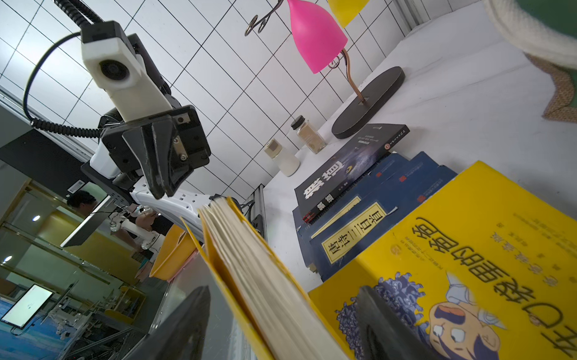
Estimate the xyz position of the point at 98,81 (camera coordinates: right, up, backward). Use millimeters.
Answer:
(-162, 78, -171)

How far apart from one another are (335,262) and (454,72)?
0.395m

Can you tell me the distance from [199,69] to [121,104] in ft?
1.715

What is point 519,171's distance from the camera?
8.72 inches

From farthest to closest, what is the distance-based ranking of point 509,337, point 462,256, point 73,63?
point 73,63 → point 462,256 → point 509,337

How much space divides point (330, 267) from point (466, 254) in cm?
14.2

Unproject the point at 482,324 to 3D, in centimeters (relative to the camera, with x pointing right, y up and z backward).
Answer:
(13.5, -9.4, -14.9)

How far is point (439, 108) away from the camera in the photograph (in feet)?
1.181

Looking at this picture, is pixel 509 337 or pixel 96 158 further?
pixel 96 158

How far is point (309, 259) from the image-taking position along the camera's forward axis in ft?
1.073

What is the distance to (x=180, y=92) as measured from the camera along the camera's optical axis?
2.153 feet

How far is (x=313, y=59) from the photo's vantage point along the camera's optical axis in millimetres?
395

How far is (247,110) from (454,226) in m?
0.655

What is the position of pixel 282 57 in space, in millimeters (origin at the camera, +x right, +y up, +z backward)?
(-20, 374, -678)

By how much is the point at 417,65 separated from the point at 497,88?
0.825 ft

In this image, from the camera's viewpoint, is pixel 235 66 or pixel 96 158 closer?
pixel 96 158

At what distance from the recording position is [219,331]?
42.0 centimetres

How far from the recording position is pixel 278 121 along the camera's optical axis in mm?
747

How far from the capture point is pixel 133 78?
0.182 m

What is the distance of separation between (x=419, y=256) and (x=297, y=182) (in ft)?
1.388

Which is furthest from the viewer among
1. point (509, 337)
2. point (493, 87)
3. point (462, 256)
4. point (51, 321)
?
point (51, 321)

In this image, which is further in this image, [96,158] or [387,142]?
[96,158]

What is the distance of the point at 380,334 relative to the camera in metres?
0.078
